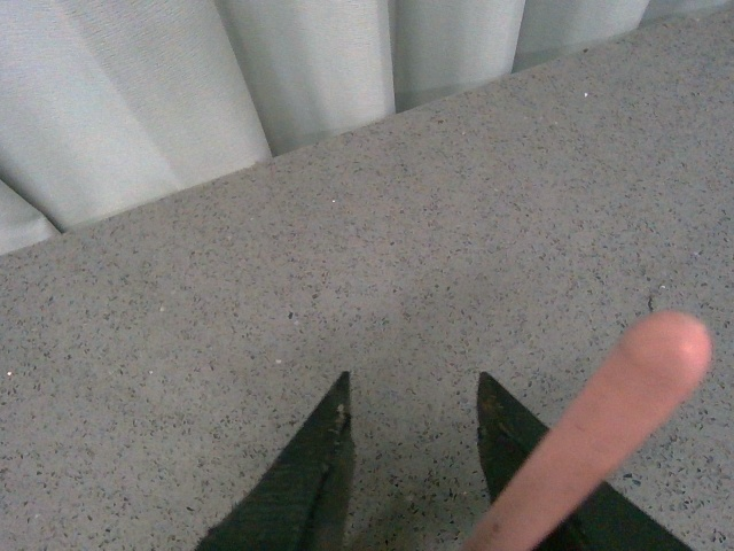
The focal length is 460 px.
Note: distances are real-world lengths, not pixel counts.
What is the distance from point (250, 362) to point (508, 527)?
21.2cm

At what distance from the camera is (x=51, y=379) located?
0.902 feet

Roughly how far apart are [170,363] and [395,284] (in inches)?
5.67

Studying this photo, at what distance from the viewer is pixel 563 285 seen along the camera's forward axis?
275 mm

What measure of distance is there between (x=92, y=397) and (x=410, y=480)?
0.624 ft

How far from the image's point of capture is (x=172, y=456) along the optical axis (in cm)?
24.6

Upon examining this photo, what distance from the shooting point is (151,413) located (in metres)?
0.26

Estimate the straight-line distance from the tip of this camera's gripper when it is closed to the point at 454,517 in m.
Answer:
0.15

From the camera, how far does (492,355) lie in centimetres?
25.8

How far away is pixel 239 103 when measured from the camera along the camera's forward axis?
31.4 centimetres

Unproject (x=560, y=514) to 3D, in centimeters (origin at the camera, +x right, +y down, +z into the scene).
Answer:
(2.7, 3.3, 6.4)

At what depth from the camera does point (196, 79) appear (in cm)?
28.0

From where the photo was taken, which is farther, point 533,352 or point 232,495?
point 533,352

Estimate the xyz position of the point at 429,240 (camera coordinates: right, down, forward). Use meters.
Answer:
(0.041, -0.027, 0.299)

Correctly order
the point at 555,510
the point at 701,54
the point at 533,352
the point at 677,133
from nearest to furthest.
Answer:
the point at 555,510, the point at 533,352, the point at 677,133, the point at 701,54

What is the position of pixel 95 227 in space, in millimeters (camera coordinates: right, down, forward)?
(-197, -39, 329)

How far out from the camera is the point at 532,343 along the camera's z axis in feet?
0.85

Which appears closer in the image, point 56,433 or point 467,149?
point 56,433

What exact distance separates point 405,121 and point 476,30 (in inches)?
3.63

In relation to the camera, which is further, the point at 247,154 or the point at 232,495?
the point at 247,154

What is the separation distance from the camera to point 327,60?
1.071ft

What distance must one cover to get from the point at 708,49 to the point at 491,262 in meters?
0.27

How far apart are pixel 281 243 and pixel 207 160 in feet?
0.29

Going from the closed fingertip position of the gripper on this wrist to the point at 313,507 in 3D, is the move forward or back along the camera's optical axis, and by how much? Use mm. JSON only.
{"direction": "back", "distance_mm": 38}

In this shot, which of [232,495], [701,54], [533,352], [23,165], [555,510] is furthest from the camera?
[701,54]

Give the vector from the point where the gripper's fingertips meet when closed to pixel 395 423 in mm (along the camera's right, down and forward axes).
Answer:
(7, 53, 144)

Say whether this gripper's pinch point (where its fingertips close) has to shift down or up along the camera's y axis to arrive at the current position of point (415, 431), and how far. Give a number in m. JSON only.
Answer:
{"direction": "down", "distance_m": 0.057}
